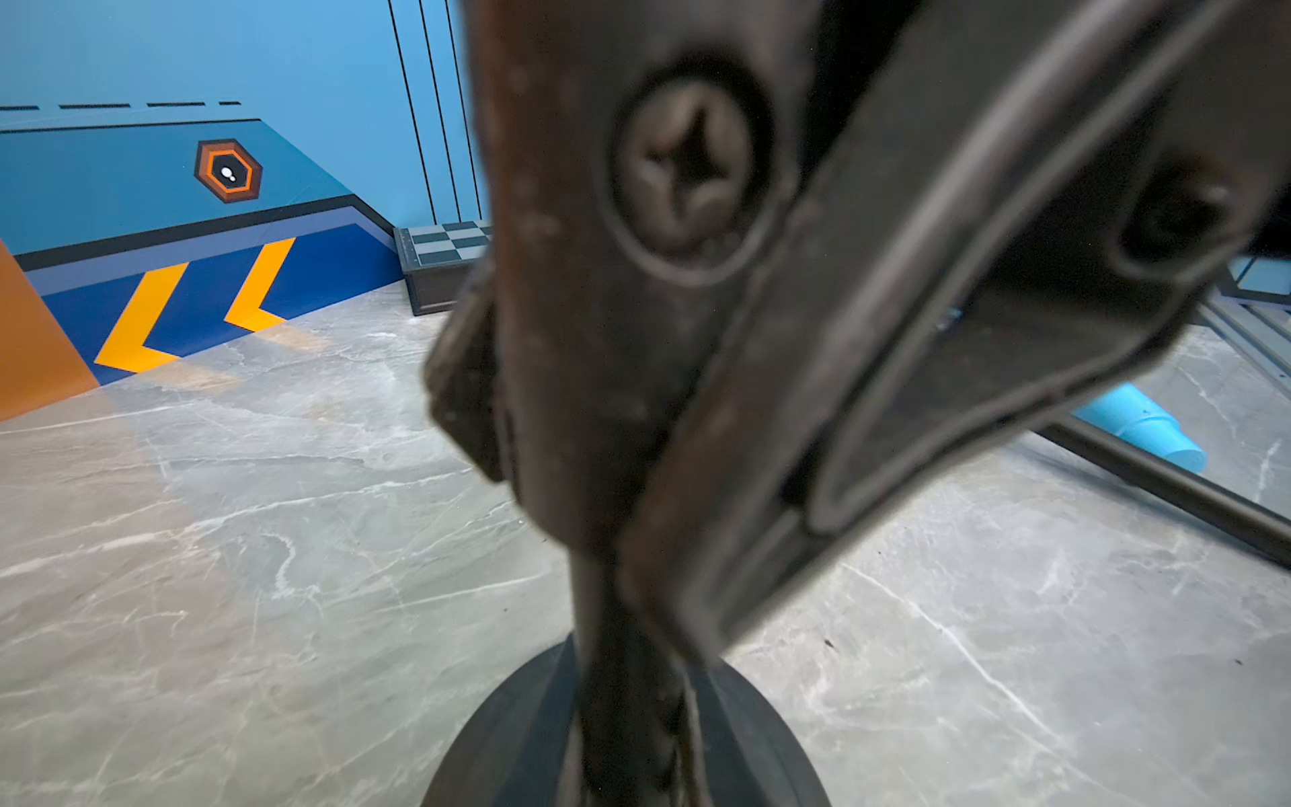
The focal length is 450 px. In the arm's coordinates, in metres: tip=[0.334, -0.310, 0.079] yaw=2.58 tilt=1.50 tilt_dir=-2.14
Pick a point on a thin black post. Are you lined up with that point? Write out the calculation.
Thin black post: pixel (614, 629)
Where the gripper would land if lowered vertically: (630, 800)
Gap right in the picture ≈ -0.003 m
Gap up in the picture ≈ -0.020 m, after correcting for the viewing angle (in raw pixels, the point is above the landing spot)
Picture right, in the arm's axes = (cos(yaw), sin(yaw)) = (cos(2.58), sin(2.58)) = (-0.846, 0.533)
Picture up, in the arm's axes = (-sin(yaw), cos(yaw)) = (-0.533, -0.846)
Move = gap right * picture right + gap up * picture up = -0.003 * (-0.846, 0.533) + (-0.020) * (-0.533, -0.846) = (0.013, 0.015) m
Goal = tip + move = (0.334, -0.310) + (0.013, 0.015) = (0.347, -0.295) m
Distance to move = sqrt(0.013^2 + 0.015^2) = 0.01985 m
Lined up (within 0.02 m)? 0.01985 < 0.02, so yes
